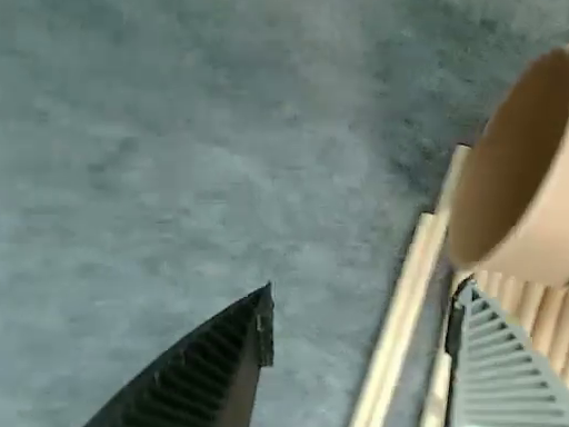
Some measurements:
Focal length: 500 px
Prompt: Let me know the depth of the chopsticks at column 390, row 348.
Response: Looks like 20 centimeters.

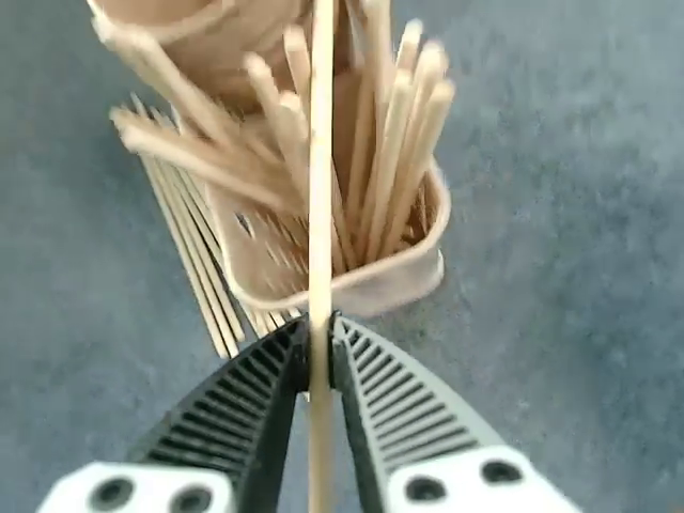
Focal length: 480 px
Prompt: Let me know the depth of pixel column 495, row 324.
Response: Looks like 30 centimeters.

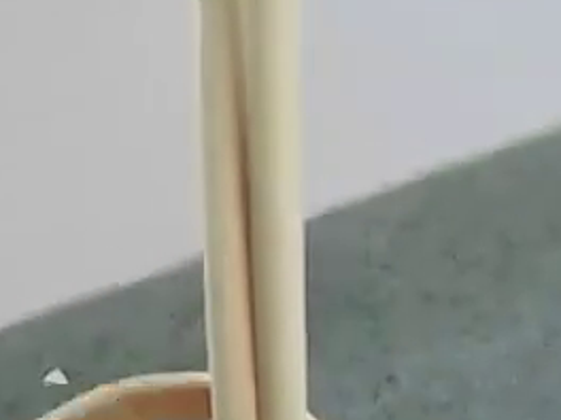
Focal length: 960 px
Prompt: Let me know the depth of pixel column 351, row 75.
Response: Looks like 54 centimeters.

